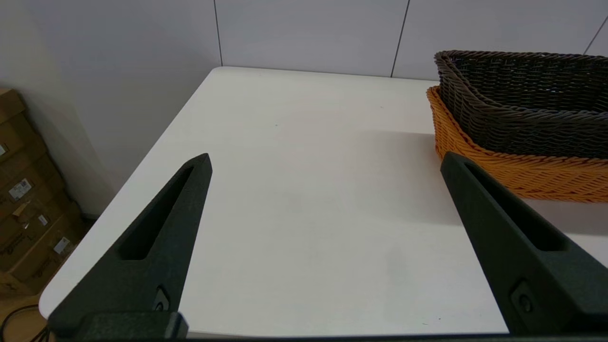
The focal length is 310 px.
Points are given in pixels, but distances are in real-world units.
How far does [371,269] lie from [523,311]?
25.0 cm

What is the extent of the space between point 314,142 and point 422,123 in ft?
0.713

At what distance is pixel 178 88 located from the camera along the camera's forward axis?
74.8 centimetres

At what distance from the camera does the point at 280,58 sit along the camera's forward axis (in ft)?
2.272

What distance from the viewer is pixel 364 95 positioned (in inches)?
25.09

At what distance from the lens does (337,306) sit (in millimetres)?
285

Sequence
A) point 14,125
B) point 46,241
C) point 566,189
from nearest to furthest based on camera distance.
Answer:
1. point 566,189
2. point 14,125
3. point 46,241

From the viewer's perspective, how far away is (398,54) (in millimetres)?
686

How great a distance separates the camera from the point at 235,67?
69.7 cm

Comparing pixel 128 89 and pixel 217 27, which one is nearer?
pixel 217 27

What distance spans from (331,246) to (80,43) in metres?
0.742

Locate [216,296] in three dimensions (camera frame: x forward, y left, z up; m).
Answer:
(0.284, 0.086, -0.113)

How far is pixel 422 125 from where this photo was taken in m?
0.560

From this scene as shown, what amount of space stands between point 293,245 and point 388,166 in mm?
201

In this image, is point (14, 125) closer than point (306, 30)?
No

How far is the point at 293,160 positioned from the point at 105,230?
0.808 feet

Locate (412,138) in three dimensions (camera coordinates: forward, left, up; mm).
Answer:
(519, -176, 62)

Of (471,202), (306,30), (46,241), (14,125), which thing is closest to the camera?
(471,202)

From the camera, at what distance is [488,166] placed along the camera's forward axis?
1.137ft

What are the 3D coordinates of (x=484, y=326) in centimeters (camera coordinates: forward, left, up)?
(28.1, -16.2, -14.0)

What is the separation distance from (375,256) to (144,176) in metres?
0.306

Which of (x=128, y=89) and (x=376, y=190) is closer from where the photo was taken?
(x=376, y=190)

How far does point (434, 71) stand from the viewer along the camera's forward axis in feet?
2.335
